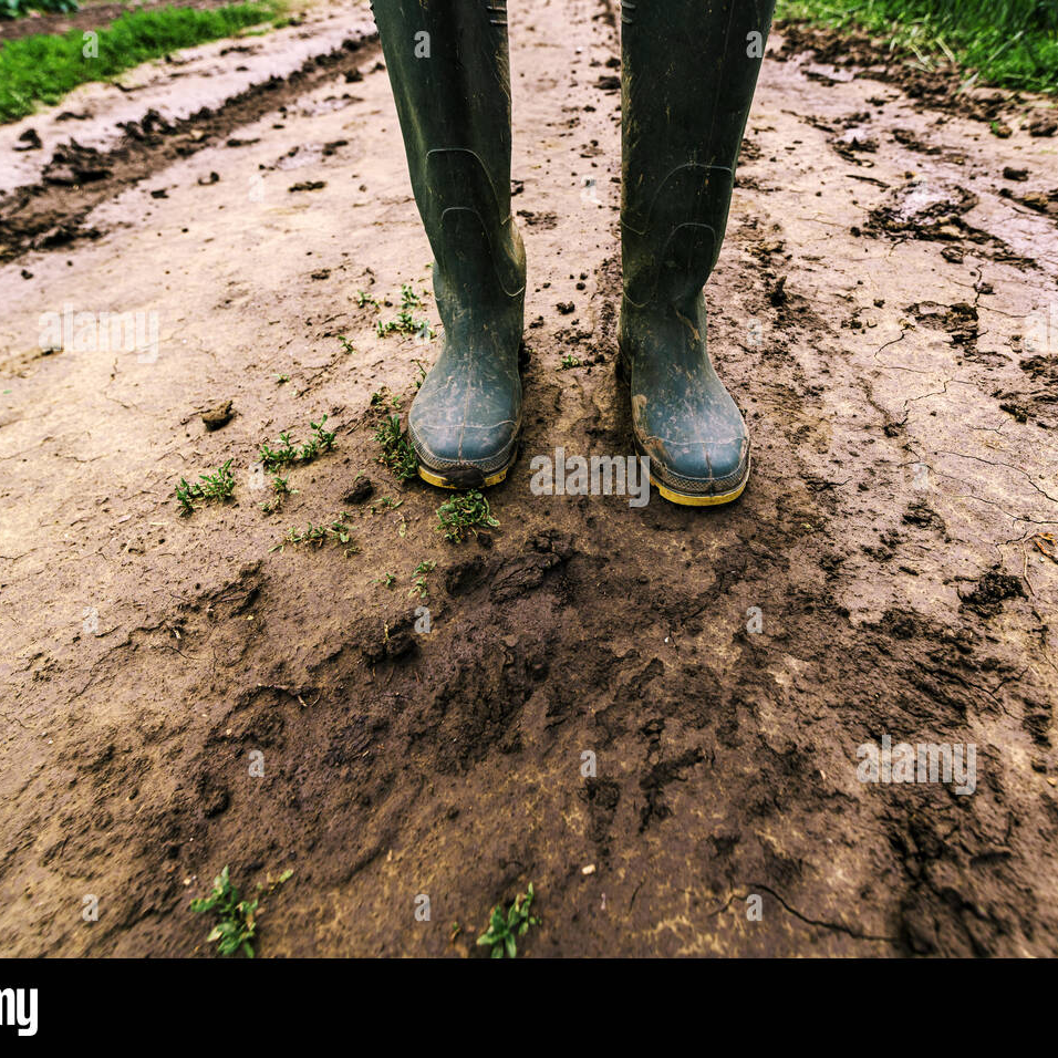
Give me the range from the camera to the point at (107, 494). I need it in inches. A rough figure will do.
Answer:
34 inches
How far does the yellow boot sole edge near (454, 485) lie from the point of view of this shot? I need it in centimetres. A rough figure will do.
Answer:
80 centimetres
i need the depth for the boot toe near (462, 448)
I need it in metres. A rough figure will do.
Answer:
0.79 metres
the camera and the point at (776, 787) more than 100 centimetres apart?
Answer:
nope
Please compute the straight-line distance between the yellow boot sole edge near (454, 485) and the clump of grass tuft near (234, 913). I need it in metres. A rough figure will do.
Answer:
0.43 metres
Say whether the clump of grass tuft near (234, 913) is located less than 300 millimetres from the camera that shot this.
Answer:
nope
